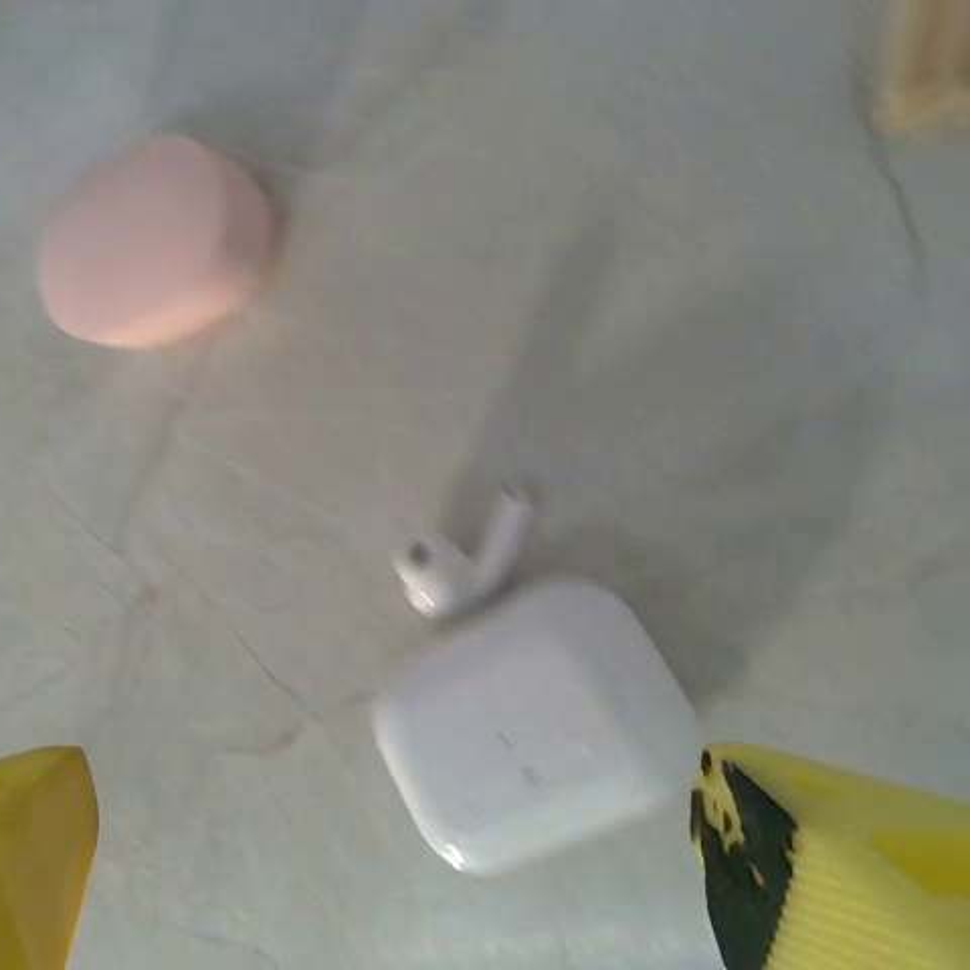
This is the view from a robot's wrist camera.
the white earbud @ (443, 580) horizontal side vs hand ... right
forward reach from fingertips to the white earbud @ (443, 580) (centimetres) ... 8
